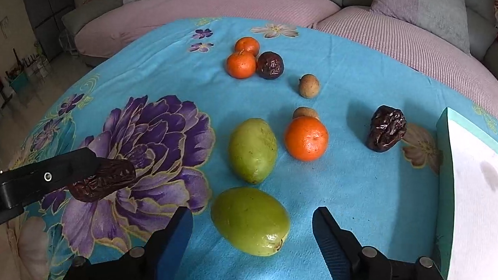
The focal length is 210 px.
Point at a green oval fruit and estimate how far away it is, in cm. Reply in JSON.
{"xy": [247, 216], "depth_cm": 11.4}
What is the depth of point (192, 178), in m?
0.16
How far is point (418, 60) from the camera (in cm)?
29.6
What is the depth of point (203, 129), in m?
0.19
